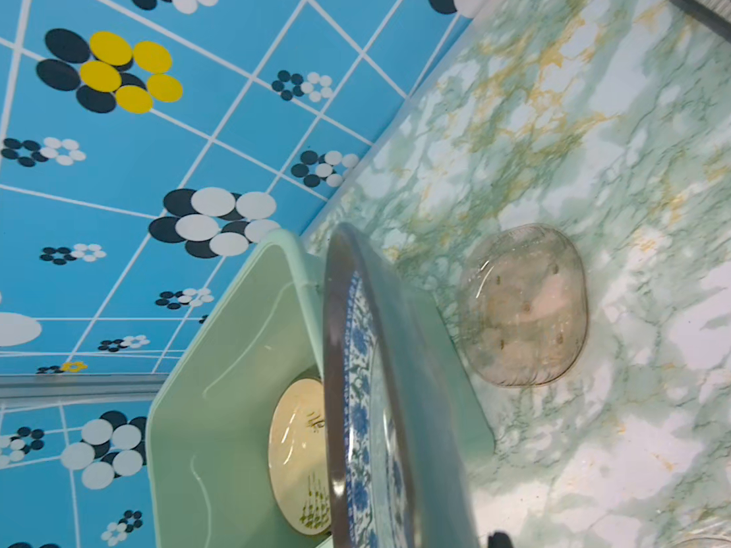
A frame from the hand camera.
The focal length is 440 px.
Of the two, point (22, 265) and point (328, 59), which one is farther back? Answer: Given point (22, 265) and point (328, 59), the farther one from the lens is point (22, 265).
Of the two, point (686, 131) and point (81, 139), which one is farther back? Answer: Given point (686, 131) and point (81, 139), the farther one from the lens is point (81, 139).
Of the two, point (529, 16) and point (335, 101), which one is farther back? Answer: Given point (529, 16) and point (335, 101), the farther one from the lens is point (335, 101).
